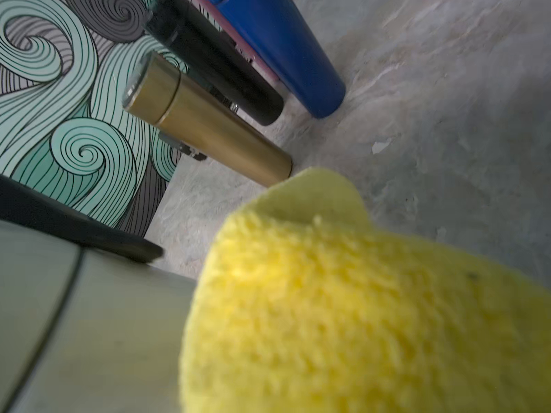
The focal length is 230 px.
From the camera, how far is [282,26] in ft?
0.835

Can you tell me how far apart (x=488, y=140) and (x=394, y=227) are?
0.116 metres

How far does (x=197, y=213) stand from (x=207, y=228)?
0.064 m

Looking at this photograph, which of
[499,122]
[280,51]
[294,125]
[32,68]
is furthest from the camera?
[32,68]

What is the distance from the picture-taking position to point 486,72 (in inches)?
9.21

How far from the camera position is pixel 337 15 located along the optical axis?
1.363ft

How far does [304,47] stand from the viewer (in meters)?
0.278

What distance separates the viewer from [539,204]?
18.1cm

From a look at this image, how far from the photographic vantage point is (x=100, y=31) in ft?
1.833

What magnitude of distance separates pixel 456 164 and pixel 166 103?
0.299 meters

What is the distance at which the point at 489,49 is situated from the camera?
0.239 m

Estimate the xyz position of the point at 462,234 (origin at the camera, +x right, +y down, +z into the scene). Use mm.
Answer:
(174, 24, 208)

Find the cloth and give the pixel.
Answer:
(378,304)

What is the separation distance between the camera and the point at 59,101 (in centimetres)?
54.8

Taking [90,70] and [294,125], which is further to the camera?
[90,70]

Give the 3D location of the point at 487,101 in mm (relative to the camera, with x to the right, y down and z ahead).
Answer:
(216, -100, 226)

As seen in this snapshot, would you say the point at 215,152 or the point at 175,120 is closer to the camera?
the point at 175,120

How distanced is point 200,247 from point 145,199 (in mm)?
362

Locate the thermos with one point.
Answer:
[38,321]
